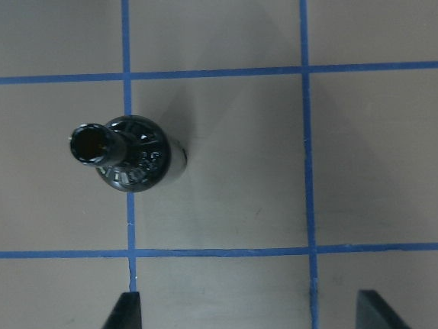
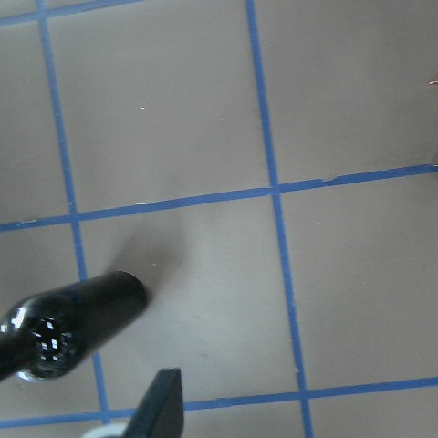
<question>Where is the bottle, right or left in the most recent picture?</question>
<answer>Left</answer>
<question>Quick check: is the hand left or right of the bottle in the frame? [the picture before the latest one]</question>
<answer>Right</answer>
